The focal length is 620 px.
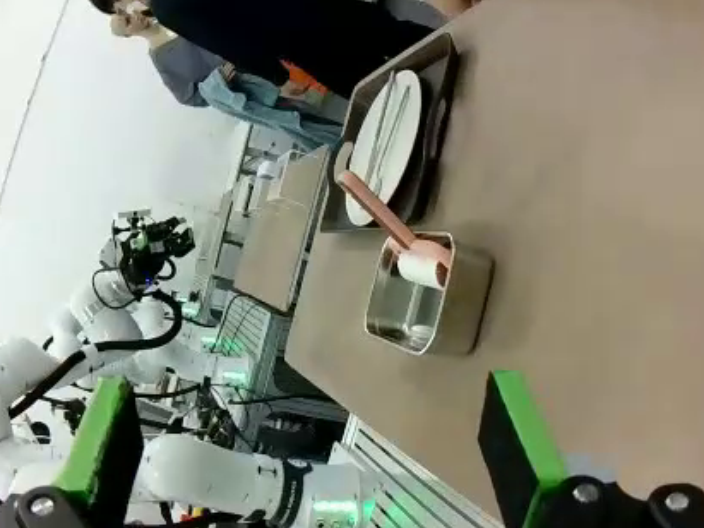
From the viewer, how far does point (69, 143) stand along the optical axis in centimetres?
369.6

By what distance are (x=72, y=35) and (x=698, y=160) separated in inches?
161.45

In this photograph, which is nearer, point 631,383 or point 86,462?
point 86,462

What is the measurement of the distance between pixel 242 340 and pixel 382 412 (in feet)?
5.487

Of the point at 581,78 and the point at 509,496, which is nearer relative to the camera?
the point at 509,496

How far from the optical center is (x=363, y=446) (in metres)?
1.119

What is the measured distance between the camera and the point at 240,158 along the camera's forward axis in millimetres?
3968

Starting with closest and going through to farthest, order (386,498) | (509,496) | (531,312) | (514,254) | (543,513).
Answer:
1. (543,513)
2. (509,496)
3. (531,312)
4. (514,254)
5. (386,498)

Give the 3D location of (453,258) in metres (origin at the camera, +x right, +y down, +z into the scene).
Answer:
(0.097, -0.005, 0.591)

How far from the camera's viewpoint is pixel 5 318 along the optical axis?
3.632 meters

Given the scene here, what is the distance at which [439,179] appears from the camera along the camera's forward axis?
798 mm

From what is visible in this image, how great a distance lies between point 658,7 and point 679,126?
12.2 cm

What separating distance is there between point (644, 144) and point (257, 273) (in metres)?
2.208

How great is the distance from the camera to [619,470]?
0.401m

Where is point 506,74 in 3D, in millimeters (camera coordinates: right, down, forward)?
(182, -219, 690)

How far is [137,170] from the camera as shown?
389.1 centimetres

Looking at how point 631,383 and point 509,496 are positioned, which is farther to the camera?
point 631,383

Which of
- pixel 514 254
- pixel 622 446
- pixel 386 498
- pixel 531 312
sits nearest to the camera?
pixel 622 446

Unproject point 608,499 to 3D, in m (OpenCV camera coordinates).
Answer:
(0.047, 0.043, 0.102)

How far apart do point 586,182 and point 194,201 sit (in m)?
3.771

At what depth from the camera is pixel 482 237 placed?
0.666 meters

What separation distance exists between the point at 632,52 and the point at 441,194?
0.335 metres

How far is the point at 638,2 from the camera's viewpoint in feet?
1.609
